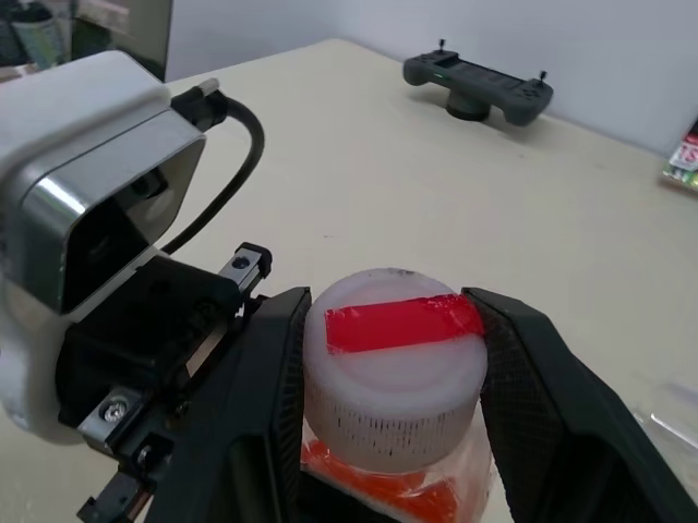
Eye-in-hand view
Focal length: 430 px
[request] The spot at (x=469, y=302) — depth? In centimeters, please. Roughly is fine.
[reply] Around 9 cm.
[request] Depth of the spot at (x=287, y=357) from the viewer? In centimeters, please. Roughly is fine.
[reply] Around 7 cm.
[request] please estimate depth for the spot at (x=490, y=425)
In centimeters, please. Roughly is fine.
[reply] Around 8 cm.
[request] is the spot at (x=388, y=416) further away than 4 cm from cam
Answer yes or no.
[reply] Yes.
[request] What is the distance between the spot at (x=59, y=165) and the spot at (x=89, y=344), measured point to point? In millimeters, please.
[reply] Around 53 mm.
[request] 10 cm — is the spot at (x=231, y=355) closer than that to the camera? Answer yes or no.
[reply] Yes.
